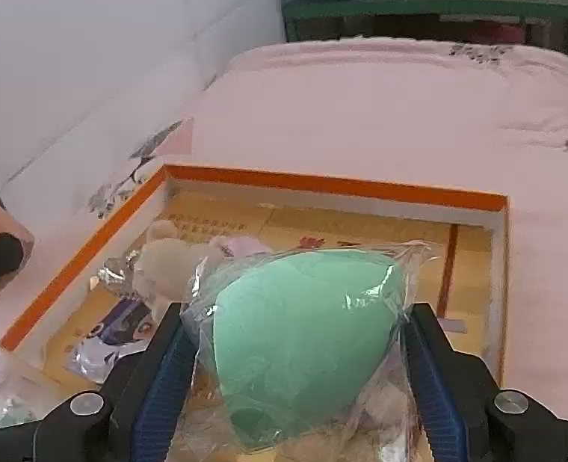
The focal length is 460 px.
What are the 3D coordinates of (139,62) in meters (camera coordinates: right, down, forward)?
(-0.194, -0.220, 0.563)

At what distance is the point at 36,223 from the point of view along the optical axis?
1.359 ft

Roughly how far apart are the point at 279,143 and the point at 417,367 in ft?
1.345

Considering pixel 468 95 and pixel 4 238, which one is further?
pixel 468 95

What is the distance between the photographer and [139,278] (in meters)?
0.237

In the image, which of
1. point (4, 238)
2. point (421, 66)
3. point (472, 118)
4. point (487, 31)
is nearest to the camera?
point (4, 238)

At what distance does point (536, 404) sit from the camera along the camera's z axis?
0.073 metres

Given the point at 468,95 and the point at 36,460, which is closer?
the point at 36,460

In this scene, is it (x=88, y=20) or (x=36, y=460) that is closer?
(x=36, y=460)

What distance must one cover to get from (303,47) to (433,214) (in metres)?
0.456

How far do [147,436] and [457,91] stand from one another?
1.794 ft

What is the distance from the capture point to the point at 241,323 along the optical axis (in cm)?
9.5

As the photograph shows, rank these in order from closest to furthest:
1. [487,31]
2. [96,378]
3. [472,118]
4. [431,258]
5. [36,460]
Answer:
1. [36,460]
2. [96,378]
3. [431,258]
4. [472,118]
5. [487,31]

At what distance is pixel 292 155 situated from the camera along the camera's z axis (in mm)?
463

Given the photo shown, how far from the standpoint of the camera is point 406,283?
110mm

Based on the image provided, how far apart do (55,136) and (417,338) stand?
17.43 inches

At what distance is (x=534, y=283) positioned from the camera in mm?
283

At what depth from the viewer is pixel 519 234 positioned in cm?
32.3

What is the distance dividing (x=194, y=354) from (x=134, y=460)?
0.126 ft

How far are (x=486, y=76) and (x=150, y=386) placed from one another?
595 millimetres

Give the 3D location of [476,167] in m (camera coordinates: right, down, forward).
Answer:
(0.178, -0.057, 0.399)

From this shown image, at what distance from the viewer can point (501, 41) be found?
1486mm

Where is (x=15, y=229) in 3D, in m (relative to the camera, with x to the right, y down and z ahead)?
(-0.134, 0.002, 0.203)
